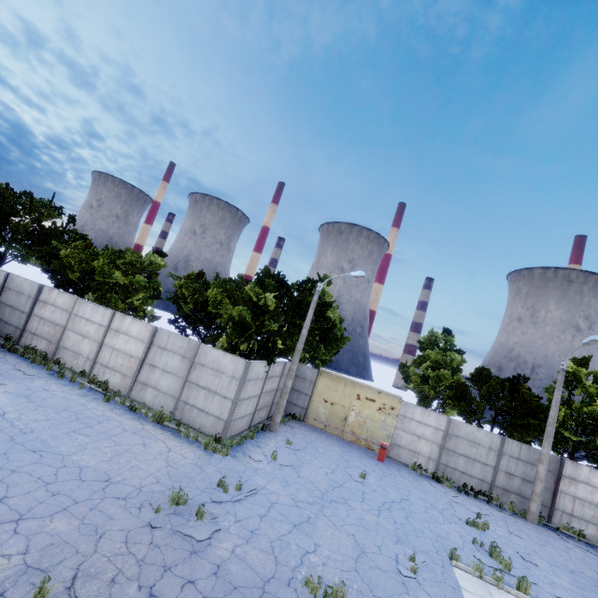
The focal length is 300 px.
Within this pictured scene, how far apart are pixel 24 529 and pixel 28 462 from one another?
2.58m

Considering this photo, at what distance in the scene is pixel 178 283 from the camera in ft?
63.9

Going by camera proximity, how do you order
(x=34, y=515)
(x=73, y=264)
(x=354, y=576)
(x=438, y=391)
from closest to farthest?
(x=34, y=515) < (x=354, y=576) < (x=73, y=264) < (x=438, y=391)

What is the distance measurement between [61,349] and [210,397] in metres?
9.52

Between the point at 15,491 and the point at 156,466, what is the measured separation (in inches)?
142

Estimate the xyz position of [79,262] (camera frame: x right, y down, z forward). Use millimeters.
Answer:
(-13912, -2343, 18984)

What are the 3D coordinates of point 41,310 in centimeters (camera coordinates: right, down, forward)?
(-1497, 68, 1739)

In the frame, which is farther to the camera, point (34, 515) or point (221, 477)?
point (221, 477)

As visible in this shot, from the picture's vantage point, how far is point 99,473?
863 centimetres

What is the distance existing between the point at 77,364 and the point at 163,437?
784 centimetres

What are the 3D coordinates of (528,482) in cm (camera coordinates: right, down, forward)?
(1323, 1059, 1725)

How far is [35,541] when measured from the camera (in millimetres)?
5980

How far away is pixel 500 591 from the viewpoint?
30.5ft

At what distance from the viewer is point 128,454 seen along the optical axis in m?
10.0

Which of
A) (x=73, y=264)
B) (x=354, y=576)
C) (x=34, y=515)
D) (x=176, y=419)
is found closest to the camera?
(x=34, y=515)

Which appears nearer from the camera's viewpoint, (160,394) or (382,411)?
(160,394)

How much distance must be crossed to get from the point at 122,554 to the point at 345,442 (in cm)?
1535

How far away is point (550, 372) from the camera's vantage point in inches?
2842

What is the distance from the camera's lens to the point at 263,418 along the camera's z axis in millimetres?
18266

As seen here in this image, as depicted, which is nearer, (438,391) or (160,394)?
(160,394)

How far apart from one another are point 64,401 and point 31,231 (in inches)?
741

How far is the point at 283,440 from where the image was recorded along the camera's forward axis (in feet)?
53.0

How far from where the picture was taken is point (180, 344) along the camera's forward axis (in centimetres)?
1506
